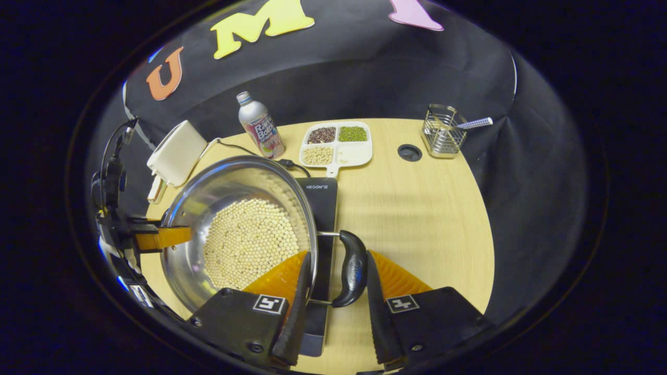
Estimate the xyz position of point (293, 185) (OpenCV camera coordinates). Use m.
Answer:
(-0.042, -0.006, 0.171)

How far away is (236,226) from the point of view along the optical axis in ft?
0.75

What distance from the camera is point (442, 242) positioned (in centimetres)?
21.7

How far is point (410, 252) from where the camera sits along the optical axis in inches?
8.67

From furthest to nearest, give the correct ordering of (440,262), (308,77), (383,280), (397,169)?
(308,77), (397,169), (440,262), (383,280)

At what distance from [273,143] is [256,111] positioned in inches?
3.94

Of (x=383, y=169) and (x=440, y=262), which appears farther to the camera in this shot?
(x=383, y=169)

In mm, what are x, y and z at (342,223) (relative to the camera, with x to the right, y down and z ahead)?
(12, 59, 267)

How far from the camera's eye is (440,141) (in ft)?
0.90

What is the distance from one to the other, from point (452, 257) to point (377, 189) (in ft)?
0.62

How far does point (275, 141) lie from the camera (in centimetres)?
36.0

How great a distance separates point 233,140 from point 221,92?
21.6cm

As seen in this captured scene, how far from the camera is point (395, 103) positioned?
43.7cm

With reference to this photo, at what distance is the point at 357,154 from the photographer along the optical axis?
0.33 metres

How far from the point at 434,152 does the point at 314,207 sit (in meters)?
0.27

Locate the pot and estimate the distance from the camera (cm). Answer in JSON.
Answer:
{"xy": [208, 192], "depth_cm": 22.1}

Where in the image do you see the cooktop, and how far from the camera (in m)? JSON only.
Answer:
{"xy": [320, 195], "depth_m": 0.252}

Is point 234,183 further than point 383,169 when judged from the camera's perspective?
No

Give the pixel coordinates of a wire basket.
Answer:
[440, 130]

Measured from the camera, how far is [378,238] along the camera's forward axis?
243 mm
